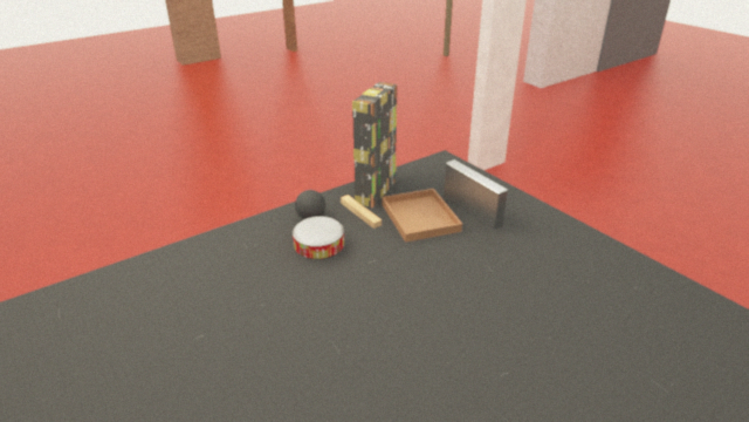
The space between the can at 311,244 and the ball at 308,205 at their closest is 0.021 m.
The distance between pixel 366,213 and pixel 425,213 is 0.110 m.
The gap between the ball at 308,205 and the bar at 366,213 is 0.048 m.
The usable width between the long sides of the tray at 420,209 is 0.100 m.
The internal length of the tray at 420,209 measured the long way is 0.126 m.
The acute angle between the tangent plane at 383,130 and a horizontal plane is 90°.
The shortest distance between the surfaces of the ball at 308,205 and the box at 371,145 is 0.066 m.
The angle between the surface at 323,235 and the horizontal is 1°.
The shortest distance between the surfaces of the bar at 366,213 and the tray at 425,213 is 0.024 m.
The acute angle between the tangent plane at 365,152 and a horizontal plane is 90°.
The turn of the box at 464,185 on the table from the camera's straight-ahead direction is 34°.
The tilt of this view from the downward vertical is 58°.
